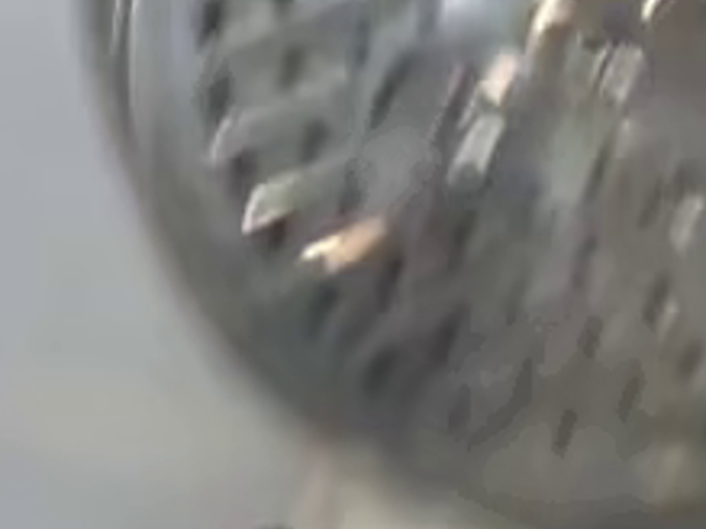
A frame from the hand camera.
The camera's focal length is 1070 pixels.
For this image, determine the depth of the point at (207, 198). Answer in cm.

Approximately 32.1 cm.

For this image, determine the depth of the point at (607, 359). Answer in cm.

Approximately 33.1 cm.

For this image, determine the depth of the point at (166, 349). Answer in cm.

Approximately 46.2 cm.

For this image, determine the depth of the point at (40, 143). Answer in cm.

Approximately 46.5 cm.

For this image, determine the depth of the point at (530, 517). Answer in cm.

Approximately 31.3 cm.

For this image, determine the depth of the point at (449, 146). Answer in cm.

Approximately 33.2 cm.

